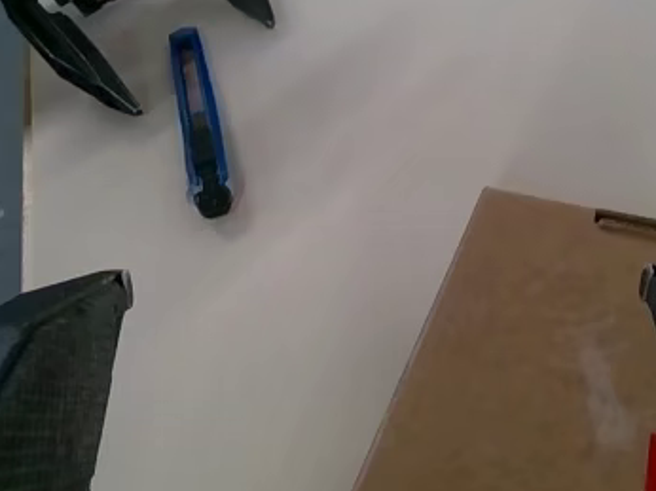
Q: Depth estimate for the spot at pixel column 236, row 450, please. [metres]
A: 0.214 m
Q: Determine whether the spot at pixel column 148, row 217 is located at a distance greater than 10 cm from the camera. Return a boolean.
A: True
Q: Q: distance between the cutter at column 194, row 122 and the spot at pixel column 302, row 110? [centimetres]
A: 4.2 cm
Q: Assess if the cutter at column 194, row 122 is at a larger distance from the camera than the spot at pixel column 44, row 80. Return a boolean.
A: False
